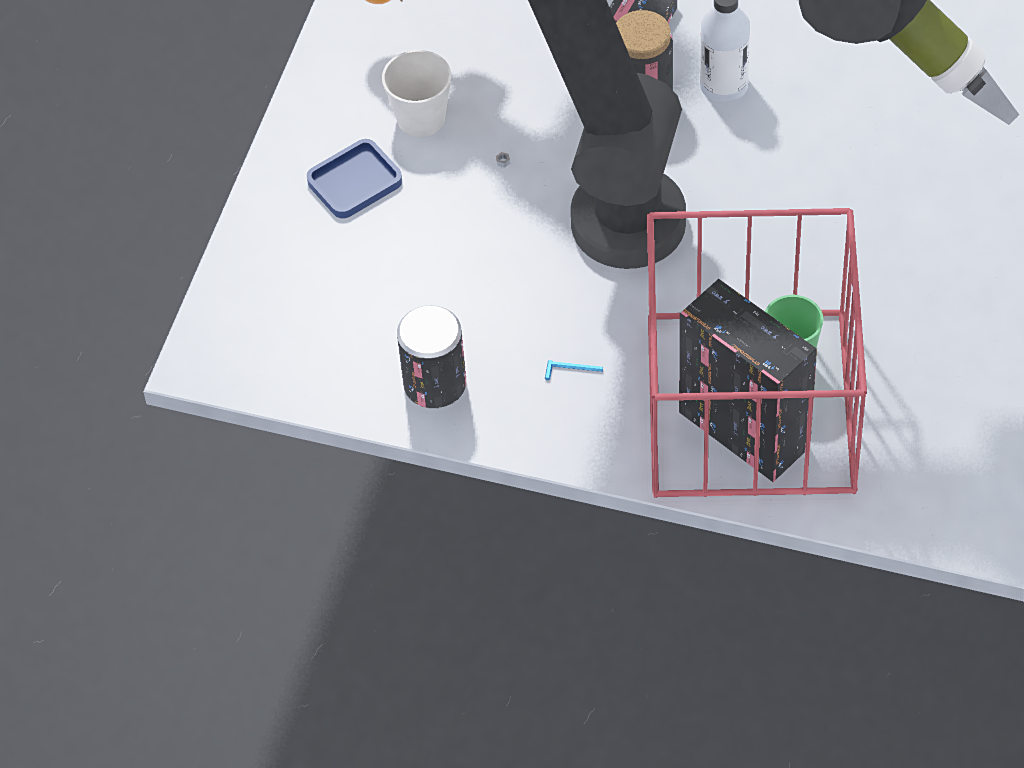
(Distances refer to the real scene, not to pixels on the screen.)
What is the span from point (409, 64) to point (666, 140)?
15.91 inches

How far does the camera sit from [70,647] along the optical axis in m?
4.131

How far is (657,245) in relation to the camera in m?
3.545

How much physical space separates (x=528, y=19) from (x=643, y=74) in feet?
1.252

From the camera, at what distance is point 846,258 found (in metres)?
3.422

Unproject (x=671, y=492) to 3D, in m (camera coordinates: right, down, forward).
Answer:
(0.180, 0.123, 3.375)

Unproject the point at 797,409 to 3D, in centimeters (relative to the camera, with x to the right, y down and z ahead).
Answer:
(31.7, 2.8, 331.2)

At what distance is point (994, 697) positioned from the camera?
4025 millimetres

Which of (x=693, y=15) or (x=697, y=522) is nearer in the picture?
(x=697, y=522)

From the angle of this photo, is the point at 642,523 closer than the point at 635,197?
No

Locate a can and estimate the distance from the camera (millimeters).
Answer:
(432, 356), 3376 millimeters

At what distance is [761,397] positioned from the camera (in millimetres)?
3214

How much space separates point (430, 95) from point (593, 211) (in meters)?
0.289

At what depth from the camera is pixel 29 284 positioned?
449.4 centimetres

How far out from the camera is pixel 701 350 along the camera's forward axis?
10.845 feet

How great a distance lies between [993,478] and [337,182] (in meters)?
0.884

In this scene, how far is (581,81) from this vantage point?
3345 mm

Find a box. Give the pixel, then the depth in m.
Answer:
(745, 363), 3.250 m
